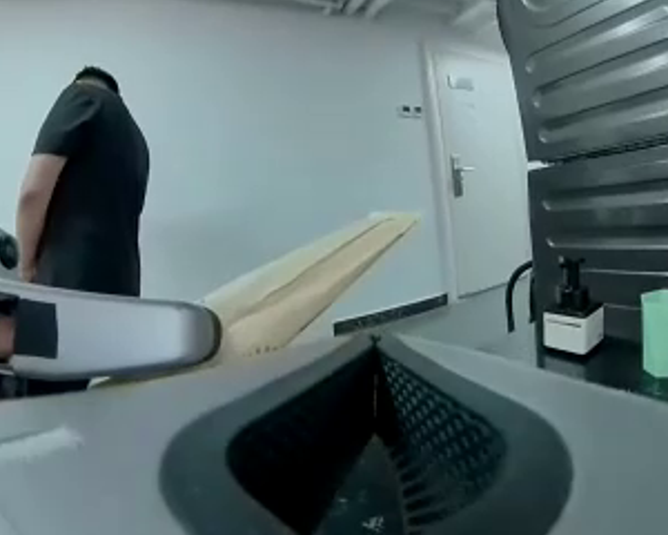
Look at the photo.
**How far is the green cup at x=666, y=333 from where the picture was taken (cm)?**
27.9 centimetres

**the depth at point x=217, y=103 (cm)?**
176.5 centimetres

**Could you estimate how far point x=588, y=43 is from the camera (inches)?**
19.1 inches

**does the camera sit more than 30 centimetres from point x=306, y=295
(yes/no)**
no

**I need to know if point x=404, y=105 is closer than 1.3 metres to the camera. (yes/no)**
no

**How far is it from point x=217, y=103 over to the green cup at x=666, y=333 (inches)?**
82.4 inches

